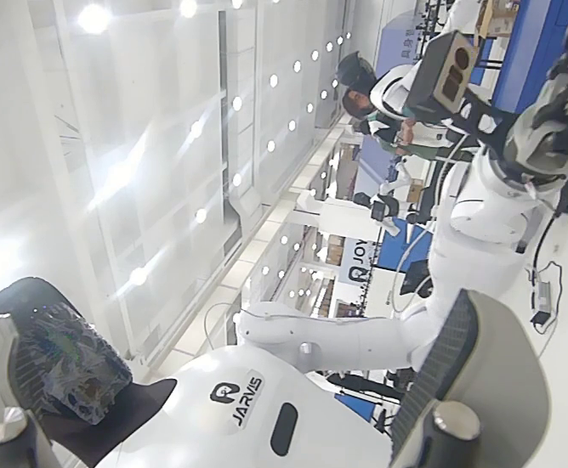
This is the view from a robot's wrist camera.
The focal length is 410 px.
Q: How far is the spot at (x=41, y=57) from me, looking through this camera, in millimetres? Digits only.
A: 3650
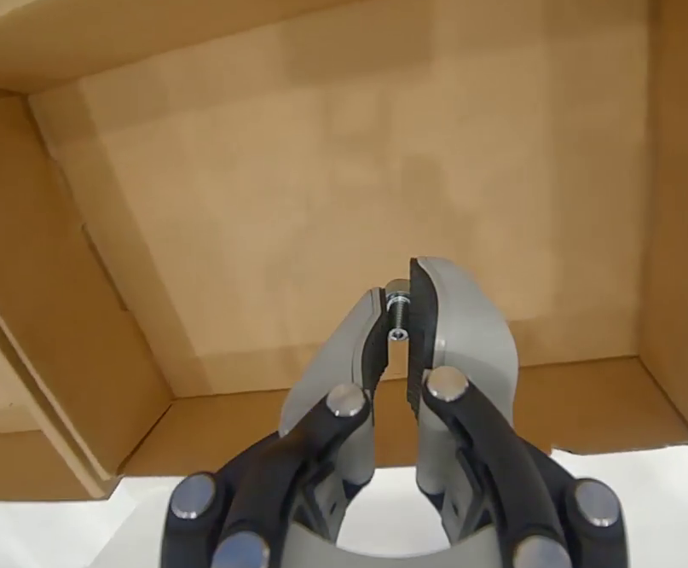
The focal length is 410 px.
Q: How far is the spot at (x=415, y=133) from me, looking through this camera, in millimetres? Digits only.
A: 192
